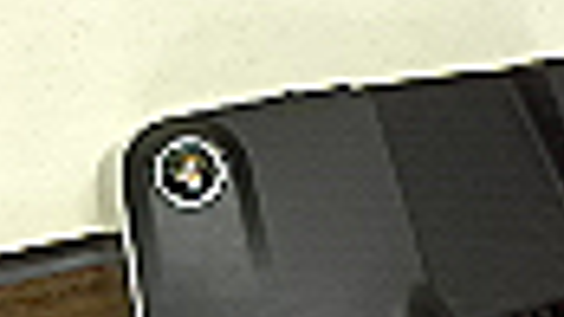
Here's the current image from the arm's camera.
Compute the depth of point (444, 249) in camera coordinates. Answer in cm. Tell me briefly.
Point (444, 249) has a depth from the camera of 52.0 cm.
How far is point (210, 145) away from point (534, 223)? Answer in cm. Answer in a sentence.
The vector from point (210, 145) to point (534, 223) has a length of 31.0 cm.
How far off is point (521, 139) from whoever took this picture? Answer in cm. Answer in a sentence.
From the look of it, point (521, 139) is 57.6 cm from the camera.
